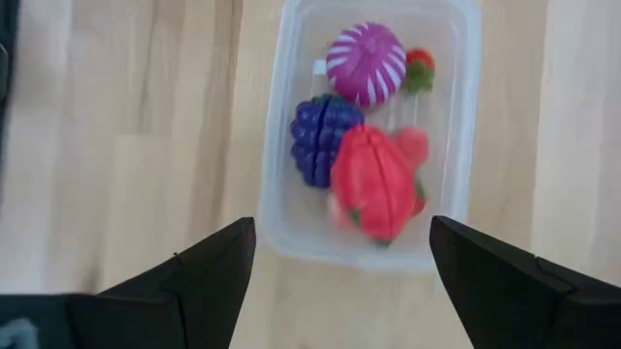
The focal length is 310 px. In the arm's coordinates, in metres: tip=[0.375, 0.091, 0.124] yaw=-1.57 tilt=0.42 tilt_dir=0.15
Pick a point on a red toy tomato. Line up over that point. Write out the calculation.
Red toy tomato: pixel (378, 199)
Spot straight below the gripper: (337, 212)
Gap right in the picture ≈ 0.022 m
Gap up in the picture ≈ 0.009 m
Picture right, in the arm's axes = (cos(yaw), sin(yaw)) = (cos(-1.57), sin(-1.57)) = (0.001, -1.000)
Picture up, in the arm's axes = (-sin(yaw), cos(yaw)) = (1.000, 0.001)
Move = gap right × picture right + gap up × picture up = 0.022 × (0.001, -1.000) + 0.009 × (1.000, 0.001) = (0.009, -0.022) m
Goal = tip + move = (0.375, 0.091) + (0.009, -0.022) = (0.384, 0.069) m
Length of the move = √(0.009² + (-0.022)²) = 0.024 m
Lined up before the move (within 0.02 m)? 0.024 ≥ 0.02, so no
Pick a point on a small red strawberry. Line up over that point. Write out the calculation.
Small red strawberry: pixel (421, 64)
Spot straight below the gripper: (337, 212)
Gap right in the picture ≈ 0.059 m
Gap up in the picture ≈ 0.102 m
Picture right, in the arm's axes = (cos(yaw), sin(yaw)) = (cos(-1.57), sin(-1.57)) = (0.001, -1.000)
Picture up, in the arm's axes = (-sin(yaw), cos(yaw)) = (1.000, 0.001)
Move = gap right × picture right + gap up × picture up = 0.059 × (0.001, -1.000) + 0.102 × (1.000, 0.001) = (0.102, -0.059) m
Goal = tip + move = (0.375, 0.091) + (0.102, -0.059) = (0.477, 0.032) m
Length of the move = √(0.102² + (-0.059)²) = 0.118 m
Lined up before the move (within 0.02 m)? 0.118 ≥ 0.02, so no
